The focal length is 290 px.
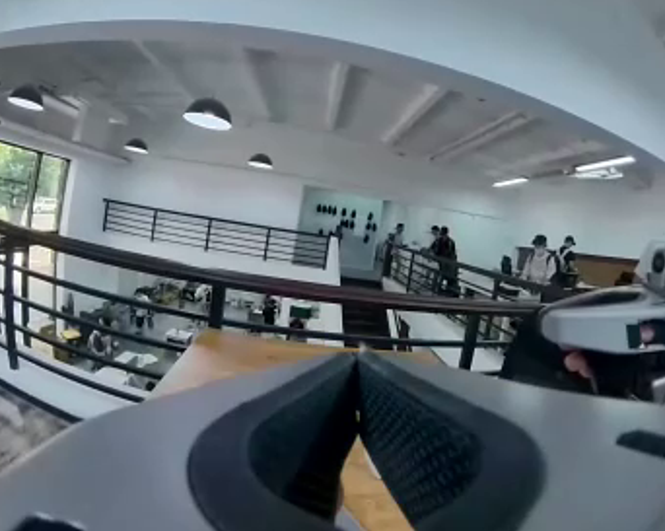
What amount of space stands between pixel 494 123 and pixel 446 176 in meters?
2.662

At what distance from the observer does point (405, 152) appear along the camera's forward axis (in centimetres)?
681.4

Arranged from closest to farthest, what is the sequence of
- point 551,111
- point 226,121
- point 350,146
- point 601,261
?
1. point 551,111
2. point 226,121
3. point 601,261
4. point 350,146

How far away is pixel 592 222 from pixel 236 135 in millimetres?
8075

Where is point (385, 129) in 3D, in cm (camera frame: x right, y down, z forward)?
(115.0, -295.7, 584.2)

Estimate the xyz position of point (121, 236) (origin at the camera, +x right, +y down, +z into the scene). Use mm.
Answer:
(-5080, -540, 6311)

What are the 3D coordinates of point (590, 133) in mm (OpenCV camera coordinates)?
(1788, -856, 1453)

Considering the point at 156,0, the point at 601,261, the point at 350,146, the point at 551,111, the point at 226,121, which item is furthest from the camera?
the point at 350,146

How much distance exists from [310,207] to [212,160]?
102.89 inches

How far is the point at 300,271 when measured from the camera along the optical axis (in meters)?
7.135

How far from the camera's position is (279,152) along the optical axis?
643.3cm

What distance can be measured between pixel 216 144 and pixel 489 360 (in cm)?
664.8

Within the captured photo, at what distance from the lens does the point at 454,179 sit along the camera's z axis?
7031mm

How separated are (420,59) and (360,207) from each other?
20.924 feet

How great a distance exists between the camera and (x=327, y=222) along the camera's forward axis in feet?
24.439

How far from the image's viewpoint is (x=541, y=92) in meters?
1.259

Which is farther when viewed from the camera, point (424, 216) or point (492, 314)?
point (424, 216)

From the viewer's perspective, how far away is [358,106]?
195.70 inches

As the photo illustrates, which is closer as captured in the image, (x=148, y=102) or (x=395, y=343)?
(x=395, y=343)

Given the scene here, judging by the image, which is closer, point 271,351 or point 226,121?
point 271,351

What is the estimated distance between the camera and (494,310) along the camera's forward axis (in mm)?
1478

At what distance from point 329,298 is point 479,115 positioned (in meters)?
4.747

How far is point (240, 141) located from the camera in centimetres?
623.0
